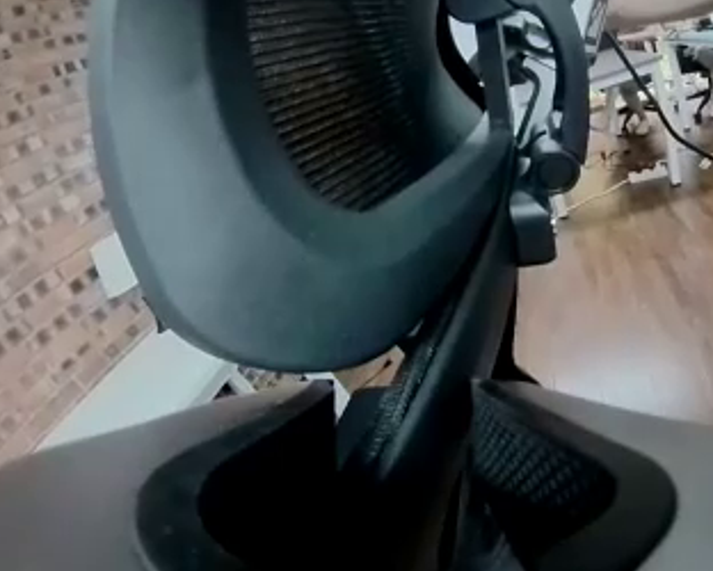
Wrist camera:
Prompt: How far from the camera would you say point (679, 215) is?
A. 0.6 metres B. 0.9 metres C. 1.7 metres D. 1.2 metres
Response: D

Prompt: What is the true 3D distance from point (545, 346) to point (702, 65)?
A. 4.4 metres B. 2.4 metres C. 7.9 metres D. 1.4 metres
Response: B

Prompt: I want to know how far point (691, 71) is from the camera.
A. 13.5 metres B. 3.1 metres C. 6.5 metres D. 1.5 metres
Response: D

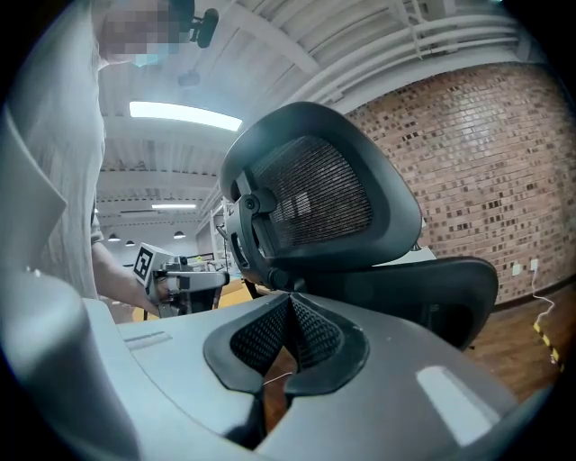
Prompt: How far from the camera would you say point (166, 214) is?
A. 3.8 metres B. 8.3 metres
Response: A

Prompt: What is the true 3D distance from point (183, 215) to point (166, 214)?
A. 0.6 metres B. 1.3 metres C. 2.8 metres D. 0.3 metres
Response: A

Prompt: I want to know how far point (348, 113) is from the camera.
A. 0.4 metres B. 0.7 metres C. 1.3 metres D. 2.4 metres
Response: C

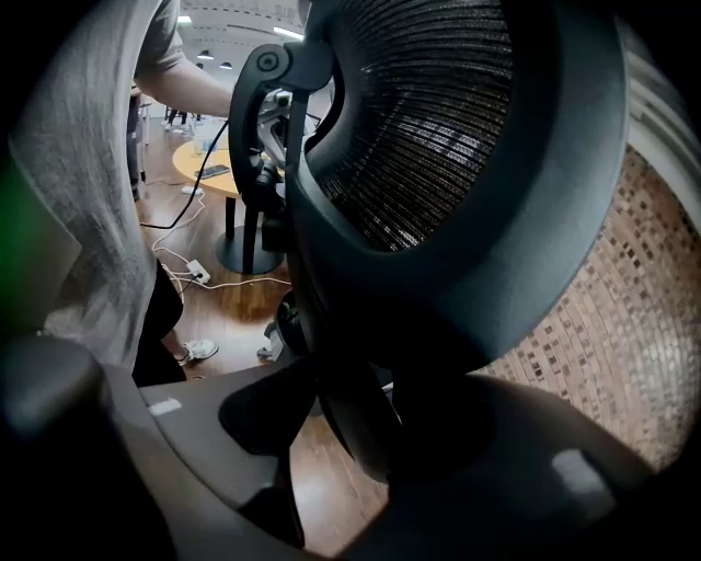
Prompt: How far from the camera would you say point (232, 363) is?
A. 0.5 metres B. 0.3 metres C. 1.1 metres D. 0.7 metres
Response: D

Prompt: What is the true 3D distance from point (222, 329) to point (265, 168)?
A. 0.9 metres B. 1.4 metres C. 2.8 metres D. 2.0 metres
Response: A

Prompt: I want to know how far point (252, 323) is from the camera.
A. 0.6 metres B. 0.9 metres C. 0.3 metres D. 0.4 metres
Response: B

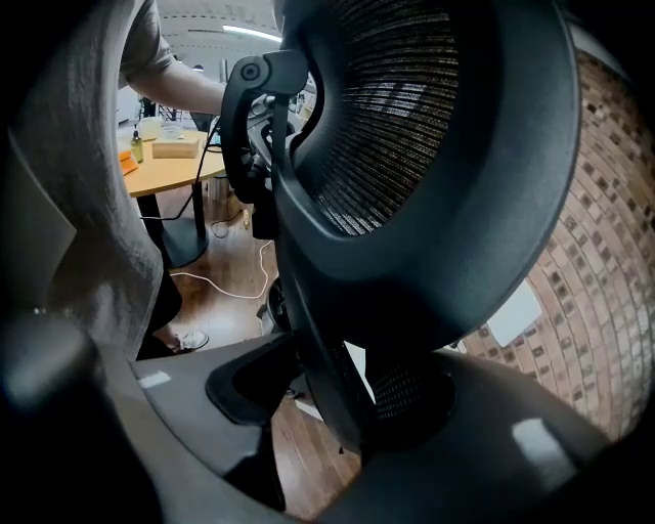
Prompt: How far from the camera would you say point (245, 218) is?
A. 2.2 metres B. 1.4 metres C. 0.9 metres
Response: B

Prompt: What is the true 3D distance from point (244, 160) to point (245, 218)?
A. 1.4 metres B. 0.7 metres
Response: A

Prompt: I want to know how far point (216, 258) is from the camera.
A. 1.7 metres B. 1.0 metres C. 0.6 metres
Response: B

